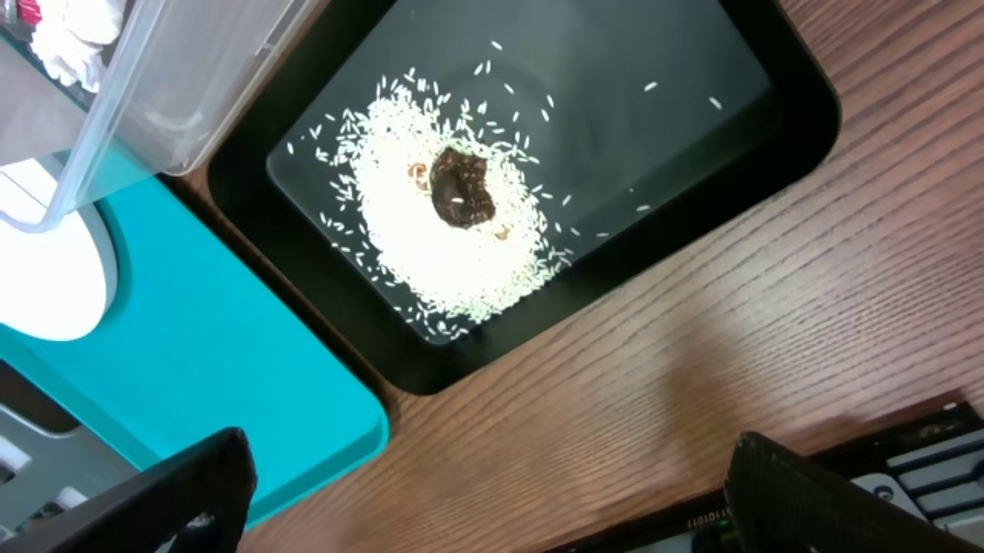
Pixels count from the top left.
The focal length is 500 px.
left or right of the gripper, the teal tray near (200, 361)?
left
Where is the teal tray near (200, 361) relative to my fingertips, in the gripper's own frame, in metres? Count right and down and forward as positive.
-0.240, 0.165, 0.270
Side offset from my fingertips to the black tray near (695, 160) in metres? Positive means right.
0.102
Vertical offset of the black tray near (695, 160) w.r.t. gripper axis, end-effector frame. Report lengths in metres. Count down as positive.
-0.020
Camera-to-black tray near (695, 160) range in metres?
0.247
